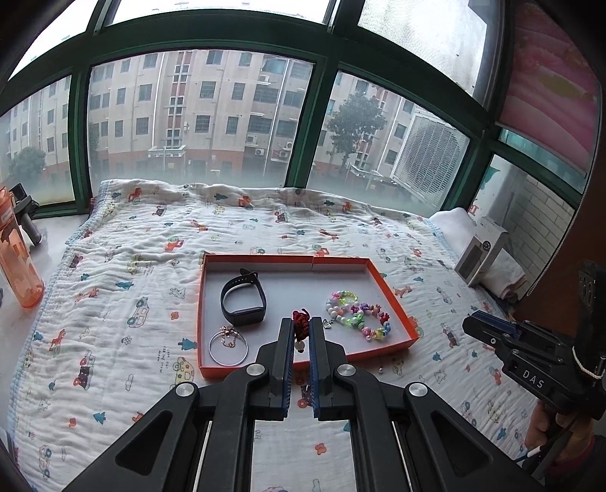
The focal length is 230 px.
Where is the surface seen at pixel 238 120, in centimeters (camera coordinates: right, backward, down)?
(-15.3, -45.4, -33.4)

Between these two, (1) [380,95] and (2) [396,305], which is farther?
(1) [380,95]

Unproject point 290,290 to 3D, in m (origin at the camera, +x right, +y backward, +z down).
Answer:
(-0.021, -0.369, 0.043)

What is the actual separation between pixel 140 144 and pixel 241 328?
1.659 ft

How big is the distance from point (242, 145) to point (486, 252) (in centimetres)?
65.9

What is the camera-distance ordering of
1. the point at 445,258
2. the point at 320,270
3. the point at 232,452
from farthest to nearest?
the point at 445,258 → the point at 320,270 → the point at 232,452

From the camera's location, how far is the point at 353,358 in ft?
0.908

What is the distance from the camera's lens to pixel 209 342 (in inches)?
10.34

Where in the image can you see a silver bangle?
(227, 347)

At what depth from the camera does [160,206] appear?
0.449 meters

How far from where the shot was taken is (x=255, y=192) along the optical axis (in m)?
0.547

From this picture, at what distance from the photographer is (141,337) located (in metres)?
0.237

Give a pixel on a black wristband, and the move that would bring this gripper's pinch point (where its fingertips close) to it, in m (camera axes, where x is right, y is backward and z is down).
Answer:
[243, 298], offset (-0.089, -0.203, 0.017)

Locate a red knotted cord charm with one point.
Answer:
(300, 317)

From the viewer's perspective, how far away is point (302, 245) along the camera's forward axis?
47.2cm

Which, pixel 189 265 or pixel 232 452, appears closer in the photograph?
pixel 232 452

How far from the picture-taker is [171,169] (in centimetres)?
48.0

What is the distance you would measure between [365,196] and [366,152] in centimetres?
14.2

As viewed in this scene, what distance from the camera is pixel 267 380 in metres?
0.074

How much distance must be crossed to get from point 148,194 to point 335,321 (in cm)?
49.3
